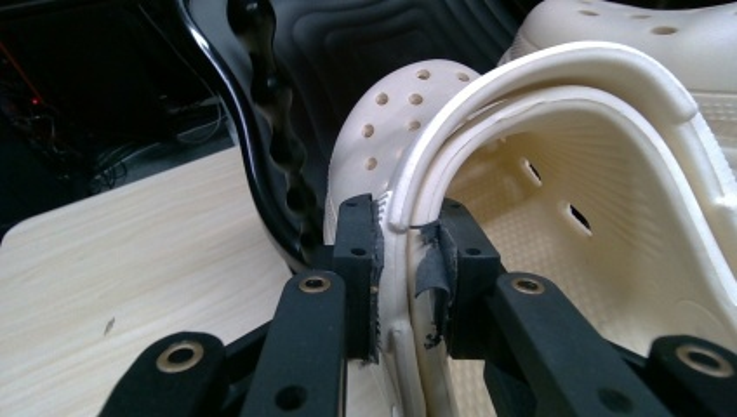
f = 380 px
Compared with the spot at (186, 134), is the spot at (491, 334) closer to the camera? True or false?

true

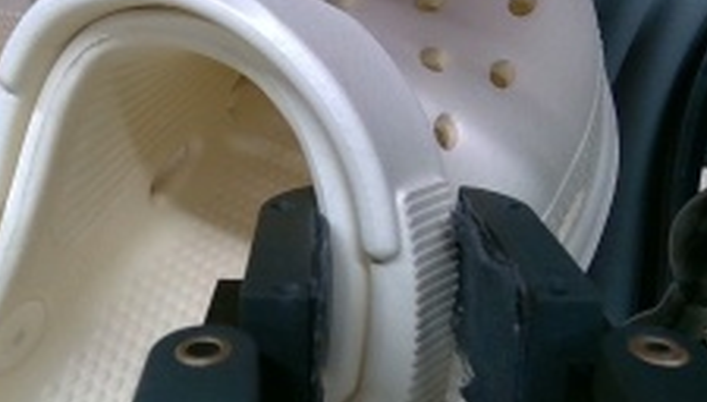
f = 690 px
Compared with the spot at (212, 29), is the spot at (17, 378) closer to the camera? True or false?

false

